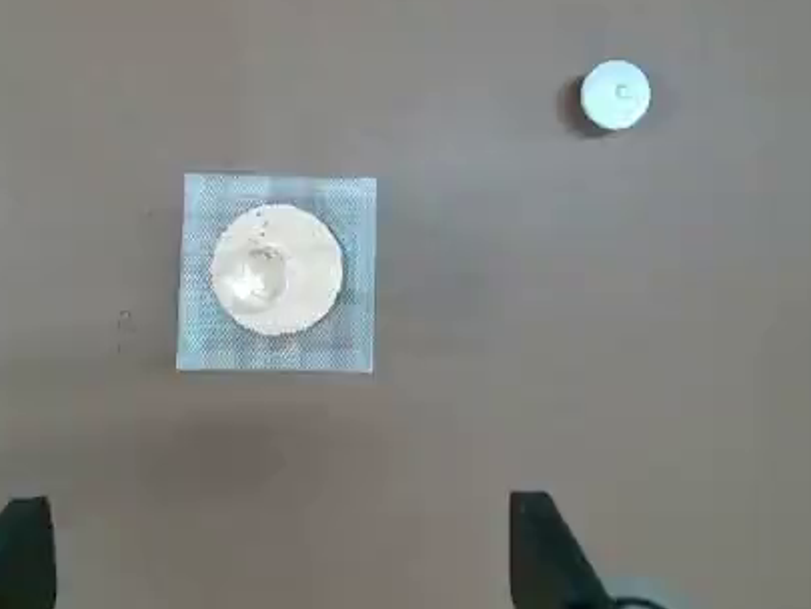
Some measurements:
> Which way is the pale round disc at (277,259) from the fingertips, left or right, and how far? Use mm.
27 mm left
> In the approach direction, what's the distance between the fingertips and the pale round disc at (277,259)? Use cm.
33.7 cm
